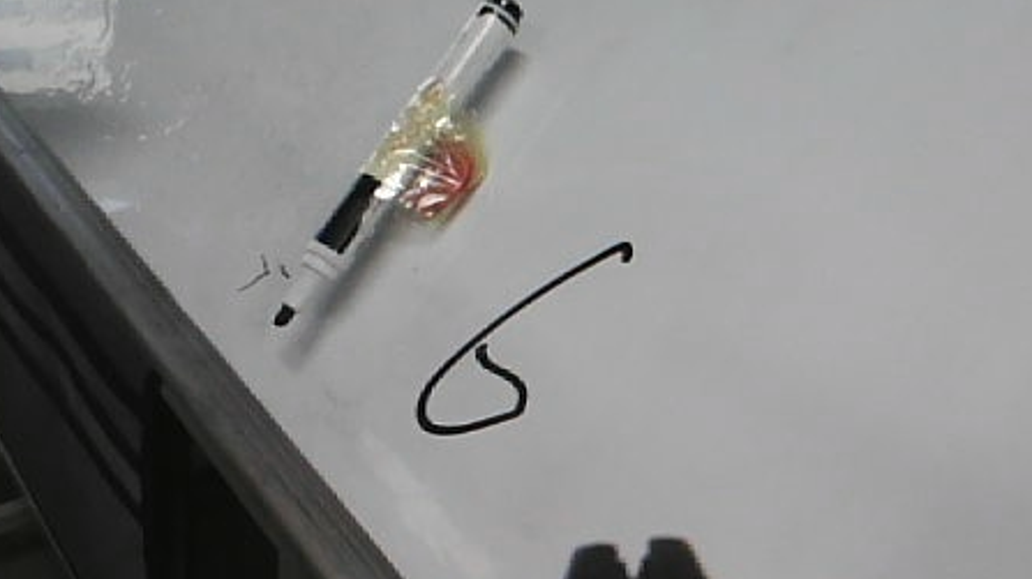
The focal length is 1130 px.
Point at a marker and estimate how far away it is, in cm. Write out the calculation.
Position in the image: (425, 167)
Edge pixels: (376, 149), (455, 206)
Span in the image = √((455 - 376)² + (206 - 149)²) = 97 px
Actual span ≈ 3.3 cm
Depth = focal length · actual span / span in the image = 1130 · 3.3 / 97 = 38.4 cm
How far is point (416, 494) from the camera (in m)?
0.350
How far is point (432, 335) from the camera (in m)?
0.377
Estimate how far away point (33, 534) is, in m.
1.426
